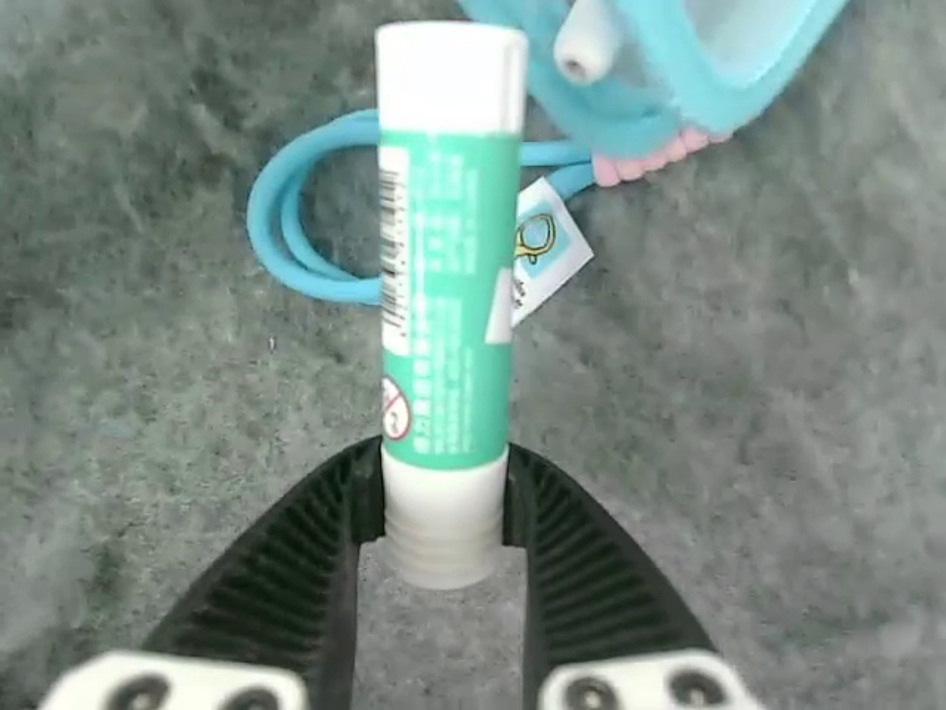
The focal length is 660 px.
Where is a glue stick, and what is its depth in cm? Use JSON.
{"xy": [451, 77], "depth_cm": 8.5}
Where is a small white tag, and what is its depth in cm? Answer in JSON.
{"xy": [553, 250], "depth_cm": 17.6}
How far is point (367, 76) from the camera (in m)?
0.166
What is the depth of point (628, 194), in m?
0.177
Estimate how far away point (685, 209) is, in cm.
18.0
